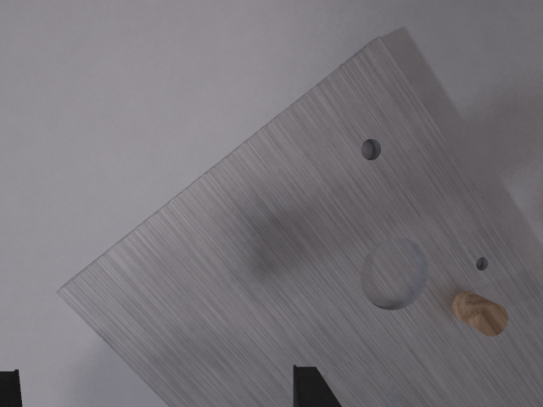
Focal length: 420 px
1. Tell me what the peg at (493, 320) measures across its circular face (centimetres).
1.3 cm
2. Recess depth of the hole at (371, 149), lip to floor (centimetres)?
0.8 cm
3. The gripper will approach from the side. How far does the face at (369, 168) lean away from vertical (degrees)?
90°
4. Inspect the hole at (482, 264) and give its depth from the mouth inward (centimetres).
0.4 cm
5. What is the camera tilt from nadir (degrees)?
13°
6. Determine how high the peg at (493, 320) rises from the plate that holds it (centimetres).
1.7 cm
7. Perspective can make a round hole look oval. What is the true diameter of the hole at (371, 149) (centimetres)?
0.9 cm
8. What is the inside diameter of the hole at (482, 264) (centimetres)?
0.6 cm
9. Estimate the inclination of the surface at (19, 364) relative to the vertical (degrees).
90°
